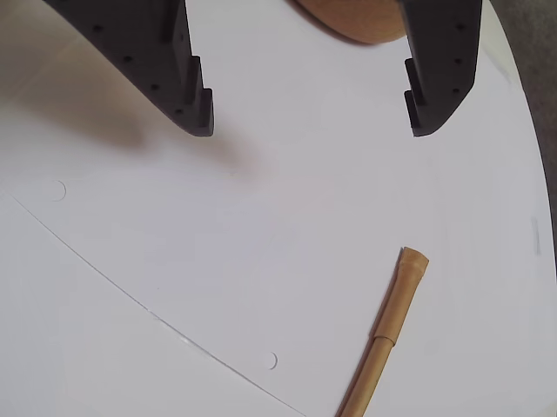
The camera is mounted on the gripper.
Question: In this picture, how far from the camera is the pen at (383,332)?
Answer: 7 inches

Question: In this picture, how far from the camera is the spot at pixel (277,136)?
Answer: 7 inches

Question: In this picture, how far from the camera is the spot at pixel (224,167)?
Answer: 7 inches

